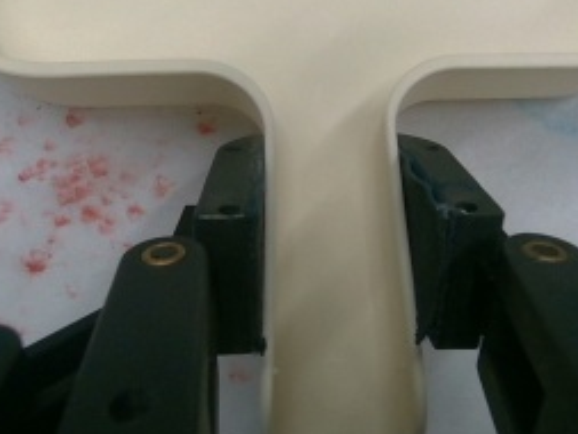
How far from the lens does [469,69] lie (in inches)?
3.60

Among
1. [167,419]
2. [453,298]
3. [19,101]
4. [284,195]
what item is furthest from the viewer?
[19,101]

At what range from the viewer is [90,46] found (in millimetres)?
114

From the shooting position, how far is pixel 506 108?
0.124 m

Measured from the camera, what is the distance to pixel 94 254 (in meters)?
0.118

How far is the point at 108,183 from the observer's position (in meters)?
0.121

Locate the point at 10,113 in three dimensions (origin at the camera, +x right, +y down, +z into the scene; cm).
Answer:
(-7.0, -2.6, 12.5)

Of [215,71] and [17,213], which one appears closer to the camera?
[215,71]

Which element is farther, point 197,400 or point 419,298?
point 419,298

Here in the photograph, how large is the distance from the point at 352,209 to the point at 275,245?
0.061ft

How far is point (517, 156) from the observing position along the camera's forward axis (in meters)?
0.121

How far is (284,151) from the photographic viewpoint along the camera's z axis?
4.15 inches

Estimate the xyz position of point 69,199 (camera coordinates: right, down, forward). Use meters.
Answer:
(-0.053, -0.004, 0.121)

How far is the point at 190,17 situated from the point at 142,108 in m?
0.025

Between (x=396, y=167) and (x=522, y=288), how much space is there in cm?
3.6

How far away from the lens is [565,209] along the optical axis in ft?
0.389

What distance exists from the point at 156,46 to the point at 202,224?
65 mm

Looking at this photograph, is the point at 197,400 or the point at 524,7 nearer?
the point at 197,400

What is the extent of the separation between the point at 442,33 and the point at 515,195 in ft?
0.140

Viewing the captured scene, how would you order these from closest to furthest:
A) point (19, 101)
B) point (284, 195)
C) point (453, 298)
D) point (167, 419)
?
point (167, 419), point (453, 298), point (284, 195), point (19, 101)

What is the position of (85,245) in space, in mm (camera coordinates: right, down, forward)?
(-48, 7, 119)

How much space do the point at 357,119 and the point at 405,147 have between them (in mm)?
19

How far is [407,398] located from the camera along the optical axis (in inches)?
3.39
